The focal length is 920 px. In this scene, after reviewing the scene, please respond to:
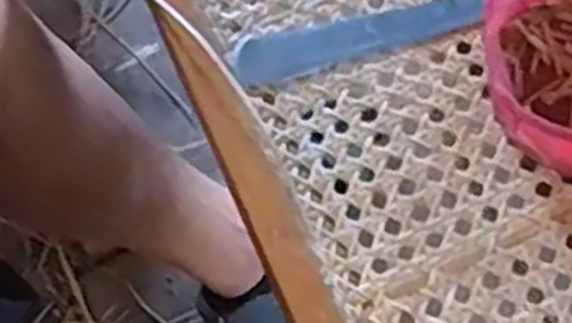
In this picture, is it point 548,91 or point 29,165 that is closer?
point 548,91

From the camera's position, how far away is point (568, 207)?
44.9 cm

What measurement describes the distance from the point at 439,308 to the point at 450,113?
0.341ft

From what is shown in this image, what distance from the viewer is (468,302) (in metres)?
0.434

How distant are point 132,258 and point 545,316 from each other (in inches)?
23.58

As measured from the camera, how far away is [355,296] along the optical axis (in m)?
0.441

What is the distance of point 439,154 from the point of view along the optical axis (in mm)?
465

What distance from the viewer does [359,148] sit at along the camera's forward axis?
1.545ft

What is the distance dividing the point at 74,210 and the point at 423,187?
299 mm

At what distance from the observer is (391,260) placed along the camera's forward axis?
17.61 inches

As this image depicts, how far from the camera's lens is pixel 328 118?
0.480 m

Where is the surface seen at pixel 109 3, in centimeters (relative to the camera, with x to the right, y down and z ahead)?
(-19.0, -17.2, 106.2)

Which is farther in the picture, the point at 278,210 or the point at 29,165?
the point at 29,165

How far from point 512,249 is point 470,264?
0.074 feet

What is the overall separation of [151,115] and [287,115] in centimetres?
55.1

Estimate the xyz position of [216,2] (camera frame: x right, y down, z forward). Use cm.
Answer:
(-3.6, -8.5, 51.2)

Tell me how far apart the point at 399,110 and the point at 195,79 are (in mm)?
107

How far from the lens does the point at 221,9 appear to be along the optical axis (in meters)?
0.508

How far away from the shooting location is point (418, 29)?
1.619 feet

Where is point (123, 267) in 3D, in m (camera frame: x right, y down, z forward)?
(-0.162, 0.108, 0.960)
